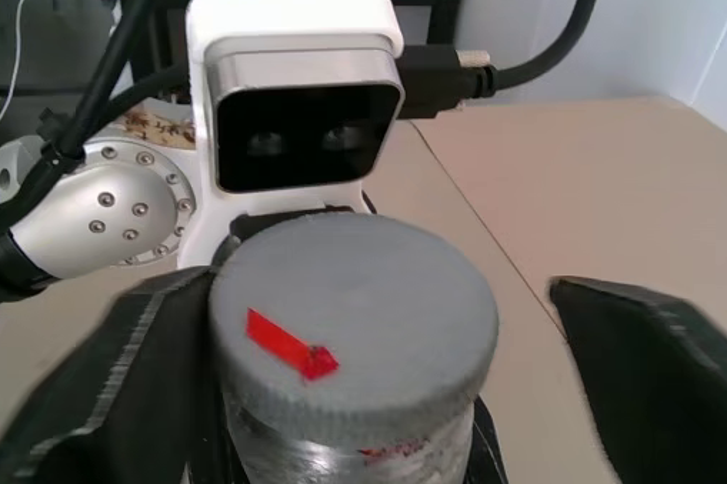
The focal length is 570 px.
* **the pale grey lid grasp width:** 0.04 metres.
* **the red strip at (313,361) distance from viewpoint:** 0.08 metres.
